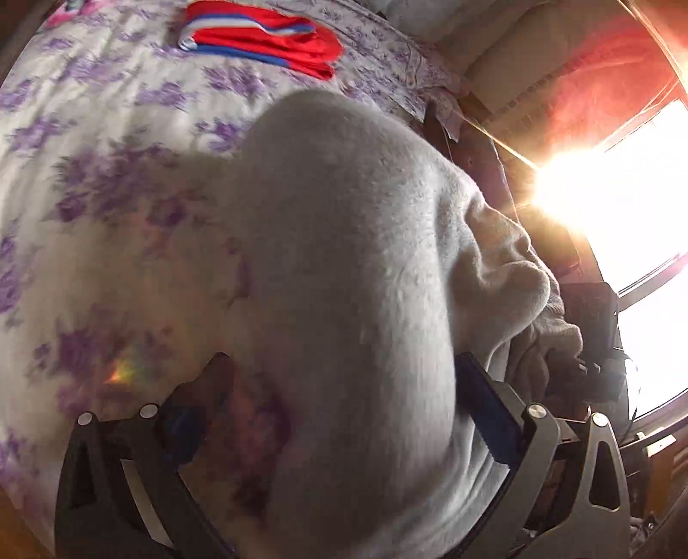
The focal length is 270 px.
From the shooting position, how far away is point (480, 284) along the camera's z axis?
0.356ft

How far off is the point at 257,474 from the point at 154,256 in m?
0.105

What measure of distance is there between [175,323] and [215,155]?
107mm

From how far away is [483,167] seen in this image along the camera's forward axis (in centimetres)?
39.8

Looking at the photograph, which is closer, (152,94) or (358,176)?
(358,176)

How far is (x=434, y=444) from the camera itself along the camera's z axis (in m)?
0.069

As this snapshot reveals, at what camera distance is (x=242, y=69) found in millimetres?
192

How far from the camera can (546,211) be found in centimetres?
65.3

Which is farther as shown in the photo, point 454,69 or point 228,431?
point 454,69

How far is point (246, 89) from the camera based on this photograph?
18.2 centimetres

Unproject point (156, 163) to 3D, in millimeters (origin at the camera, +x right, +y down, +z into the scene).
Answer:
(-105, -67, 111)

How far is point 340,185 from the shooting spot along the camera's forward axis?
0.082 meters

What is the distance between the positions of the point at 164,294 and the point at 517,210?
94.2 centimetres

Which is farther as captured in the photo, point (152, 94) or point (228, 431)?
point (152, 94)

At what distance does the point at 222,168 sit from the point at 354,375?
0.138 meters

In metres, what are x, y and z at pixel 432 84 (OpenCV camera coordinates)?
(0.279, -0.611, 0.613)

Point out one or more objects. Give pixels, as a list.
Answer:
- floral bed (99, 240)
- bright window (623, 206)

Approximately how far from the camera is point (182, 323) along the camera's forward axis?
3.77 inches
